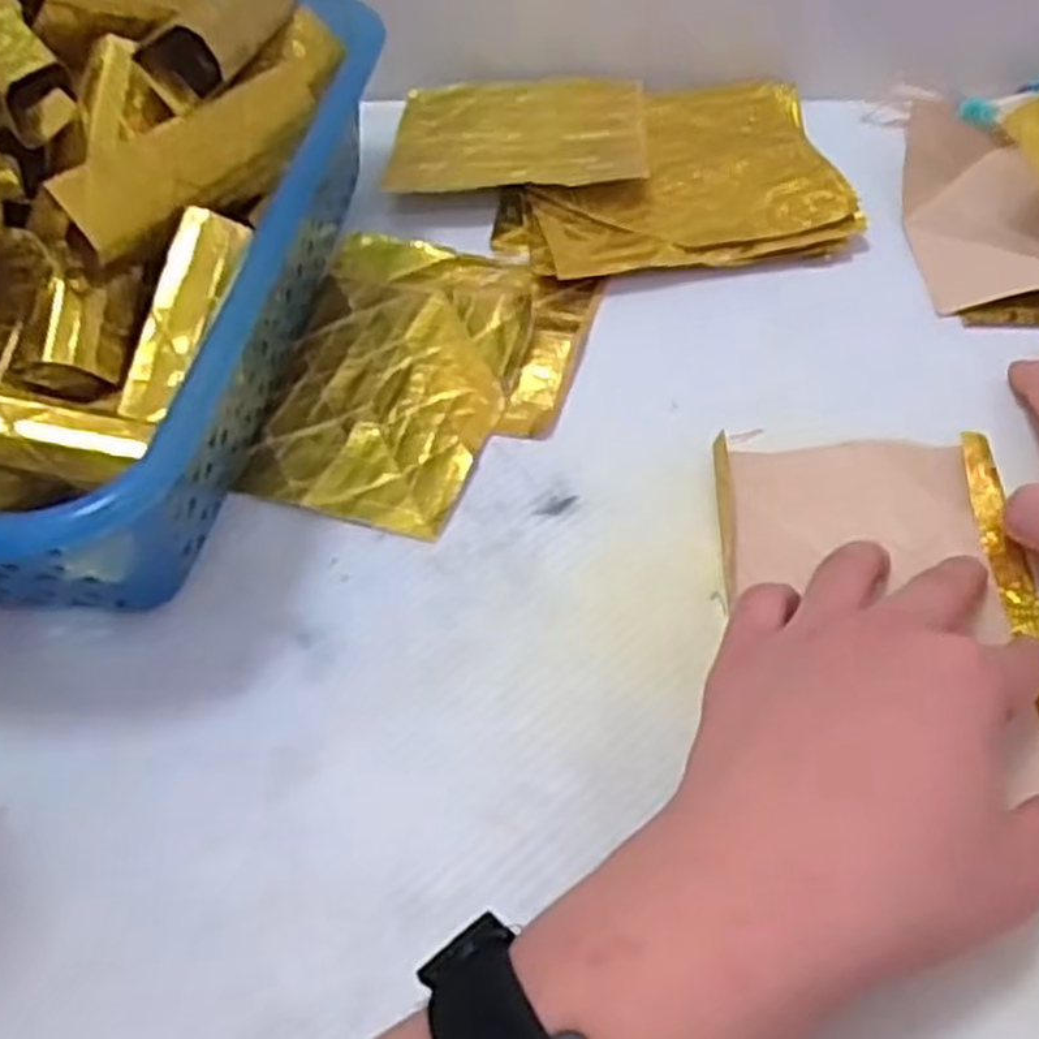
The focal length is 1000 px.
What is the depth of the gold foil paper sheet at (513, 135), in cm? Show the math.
Endpoints: (393, 143), (645, 130)
Actual size ~ 13.3 cm
Size in the image = sqrt((645 - 393)**2 + (143 - 130)**2) = 252 px
Distance = focal length * actual size / size in the image = 1000 * 13.3 / 252 = 52.8 cm
